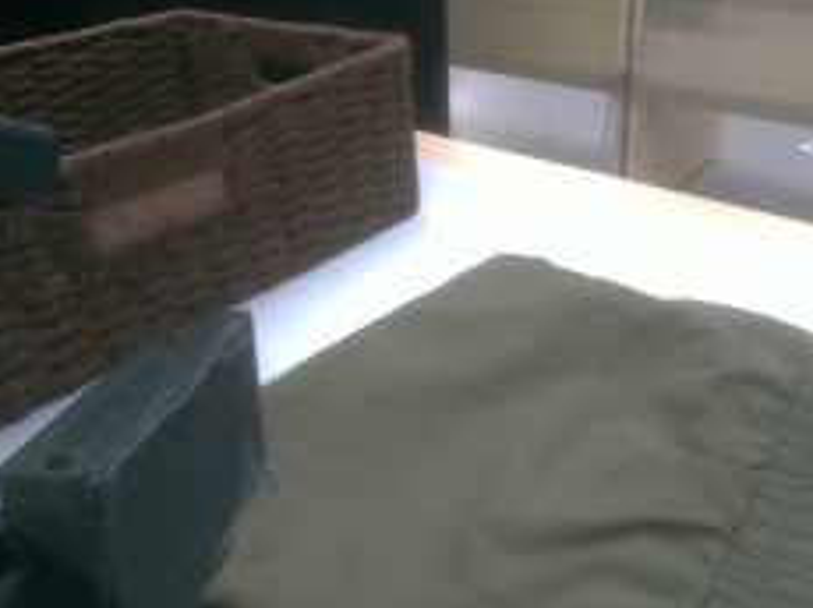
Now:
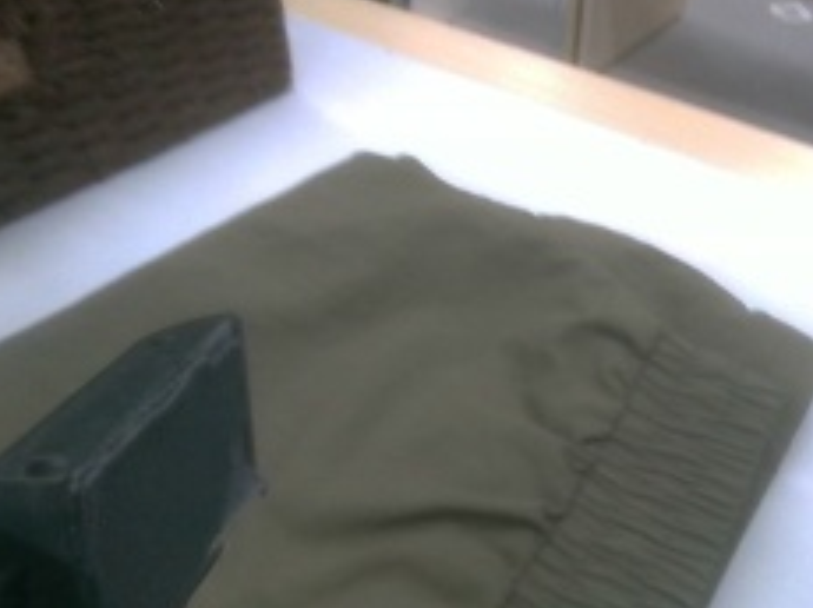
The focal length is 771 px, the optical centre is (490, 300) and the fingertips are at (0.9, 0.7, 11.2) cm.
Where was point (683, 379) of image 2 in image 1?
out of view
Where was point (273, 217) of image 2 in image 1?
[435, 306]
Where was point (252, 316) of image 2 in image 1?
[429, 382]
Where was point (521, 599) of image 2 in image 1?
[721, 591]
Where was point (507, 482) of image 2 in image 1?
[688, 499]
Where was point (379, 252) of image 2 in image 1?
[534, 328]
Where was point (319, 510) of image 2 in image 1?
[528, 526]
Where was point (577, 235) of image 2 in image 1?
[703, 309]
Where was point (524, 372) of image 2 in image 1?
[682, 416]
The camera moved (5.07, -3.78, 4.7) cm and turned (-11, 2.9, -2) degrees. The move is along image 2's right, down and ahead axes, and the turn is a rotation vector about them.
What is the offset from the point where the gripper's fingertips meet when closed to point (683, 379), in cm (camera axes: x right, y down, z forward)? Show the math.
Match in image 1: out of view, so can't triangulate
Depth ~ 27.2 cm
Right of the camera = (x - centre x) * depth / focal length = (683 - 490) * 27.2 / 771 = 6.8 cm
Down from the camera = (y - centre y) * depth / focal length = (379 - 300) * 27.2 / 771 = 2.8 cm
From the fingertips = (right, down, depth) - fingertips = (6.8, 2.8, 27.2) - (0.9, 0.7, 11.2) = (5.9, 2.1, 16.0) cm
Between the fingers? no
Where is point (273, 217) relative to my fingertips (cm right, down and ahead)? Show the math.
Match in image 1: (435, 306)
Lens distortion: small
Without the rotation = (435, 306) rotated by (11, -2.9, 2) degrees = (397, 153)
Shift in x = 397 - 273 = 124 px
Pixels from centre = 397 - 490 = -93 px
Depth = (focal length * move right - pixels from centre * move ahead) / shift = (771 * 5.07 - (-93) * 4.7) / 124 = (3908.97 - (-437.1)) / 124 = 4346.07 / 124 = 35.0 cm
Right of the camera = (x - centre x) * depth / focal length = (273 - 490) * 35.0 / 771 = -9.9 cm
Down from the camera = (y - centre y) * depth / focal length = (217 - 300) * 35.0 / 771 = -3.8 cm
From the fingertips = (right, down, depth) - fingertips = (-9.9, -3.8, 35.0) - (0.9, 0.7, 11.2) = (-10.8, -4.5, 23.8) cm
Between the fingers? no
